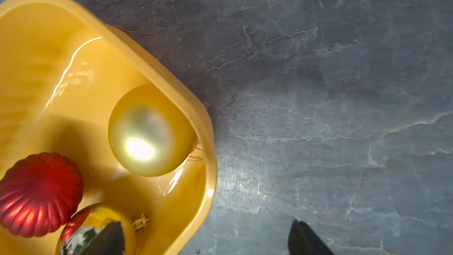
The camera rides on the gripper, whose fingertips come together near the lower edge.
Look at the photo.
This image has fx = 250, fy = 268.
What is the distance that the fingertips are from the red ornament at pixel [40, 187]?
146 mm
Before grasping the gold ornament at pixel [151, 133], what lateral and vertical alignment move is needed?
33 mm to the left, 3 mm up
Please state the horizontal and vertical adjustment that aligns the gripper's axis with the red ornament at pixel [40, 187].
119 mm to the left, 47 mm down
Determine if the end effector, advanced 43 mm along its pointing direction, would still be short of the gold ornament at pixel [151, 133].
yes
